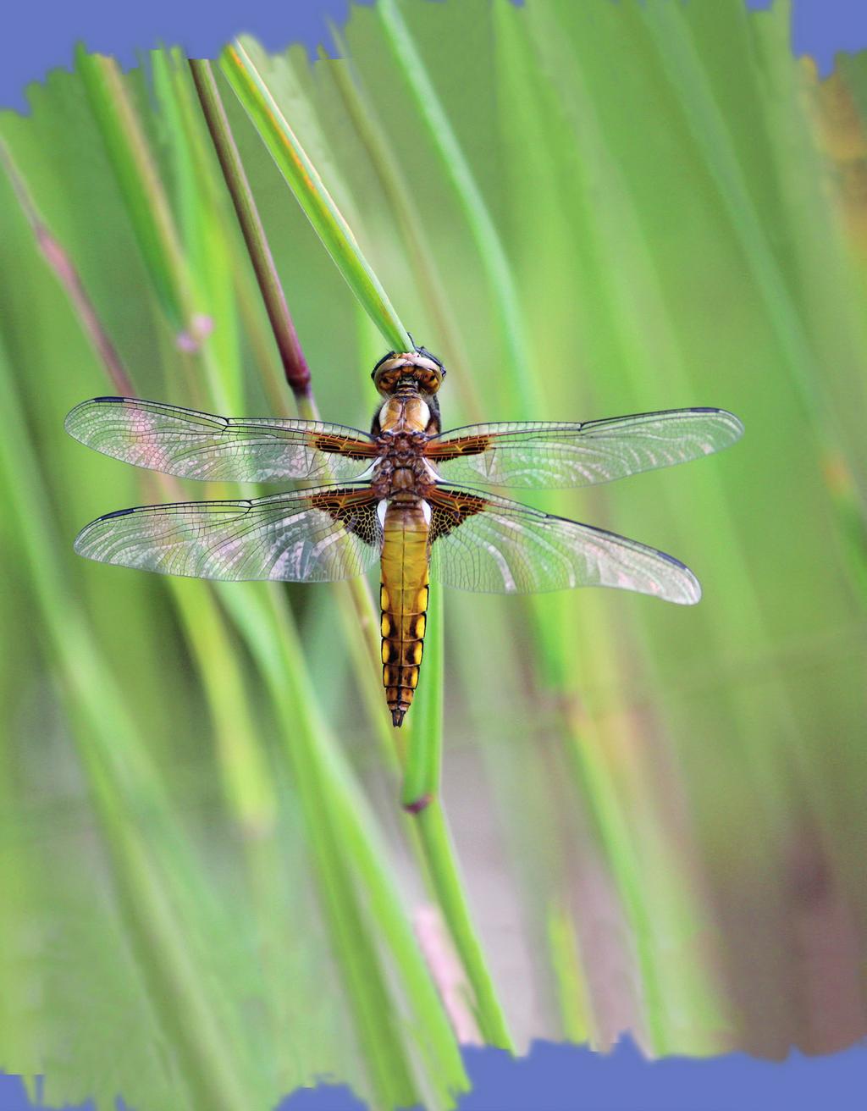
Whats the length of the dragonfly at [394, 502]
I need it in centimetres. 7.1cm
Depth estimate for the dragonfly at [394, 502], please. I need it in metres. 0.141m
